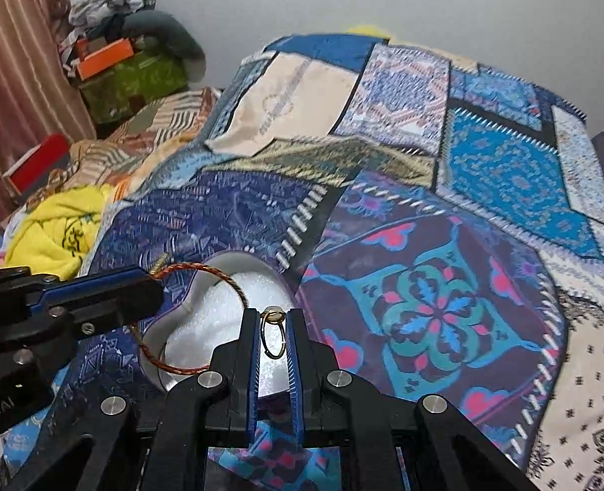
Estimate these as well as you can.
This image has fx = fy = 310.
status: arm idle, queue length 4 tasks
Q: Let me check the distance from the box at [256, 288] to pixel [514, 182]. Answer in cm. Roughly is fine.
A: 40 cm.
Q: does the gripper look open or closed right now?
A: nearly closed
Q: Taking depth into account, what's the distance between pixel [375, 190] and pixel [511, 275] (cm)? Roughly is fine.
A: 13 cm.
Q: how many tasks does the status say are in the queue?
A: the status says there are 4 tasks in the queue.
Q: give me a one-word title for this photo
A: patchwork
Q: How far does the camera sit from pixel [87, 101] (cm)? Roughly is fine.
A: 127 cm.
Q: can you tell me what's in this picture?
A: a black gripper is held over a bed or similar surface covered in colorful patchwork fabric, with a small gold ring at its tips, a white dish and a red-and-gold hoop below, and piled cloths in the background.
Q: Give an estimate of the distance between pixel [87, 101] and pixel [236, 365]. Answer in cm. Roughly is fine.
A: 186 cm.
